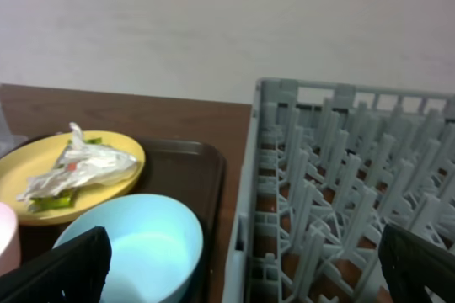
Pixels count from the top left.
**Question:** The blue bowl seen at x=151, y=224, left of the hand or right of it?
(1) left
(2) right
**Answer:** 1

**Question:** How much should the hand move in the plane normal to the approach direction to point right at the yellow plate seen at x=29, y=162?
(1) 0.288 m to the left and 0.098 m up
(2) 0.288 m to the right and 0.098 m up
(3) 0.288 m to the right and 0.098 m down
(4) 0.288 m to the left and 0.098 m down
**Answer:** 4

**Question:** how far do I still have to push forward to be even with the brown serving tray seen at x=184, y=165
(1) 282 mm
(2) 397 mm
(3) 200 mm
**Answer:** 1

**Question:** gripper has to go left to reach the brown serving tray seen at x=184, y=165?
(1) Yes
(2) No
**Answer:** 1

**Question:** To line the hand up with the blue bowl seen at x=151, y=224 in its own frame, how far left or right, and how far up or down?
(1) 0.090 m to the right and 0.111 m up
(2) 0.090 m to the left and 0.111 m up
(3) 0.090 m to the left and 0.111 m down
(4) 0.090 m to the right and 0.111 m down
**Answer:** 3

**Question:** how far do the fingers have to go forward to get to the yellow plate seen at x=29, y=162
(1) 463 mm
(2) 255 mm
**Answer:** 2

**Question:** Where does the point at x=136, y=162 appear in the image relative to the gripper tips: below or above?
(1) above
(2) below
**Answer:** 1

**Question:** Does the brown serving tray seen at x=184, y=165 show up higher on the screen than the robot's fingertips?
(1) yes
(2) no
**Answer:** 1

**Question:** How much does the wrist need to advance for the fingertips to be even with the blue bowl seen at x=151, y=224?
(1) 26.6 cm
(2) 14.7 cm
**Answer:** 2

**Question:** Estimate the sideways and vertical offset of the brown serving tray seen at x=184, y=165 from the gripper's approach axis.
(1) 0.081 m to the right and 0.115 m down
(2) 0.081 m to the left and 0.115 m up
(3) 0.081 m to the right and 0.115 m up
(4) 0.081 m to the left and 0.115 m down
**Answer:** 4

